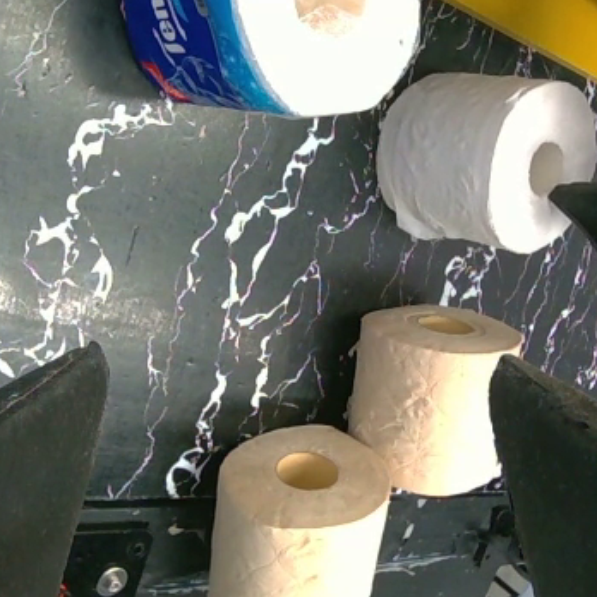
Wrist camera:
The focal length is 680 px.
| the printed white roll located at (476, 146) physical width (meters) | 0.10 |
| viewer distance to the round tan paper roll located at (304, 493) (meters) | 0.41 |
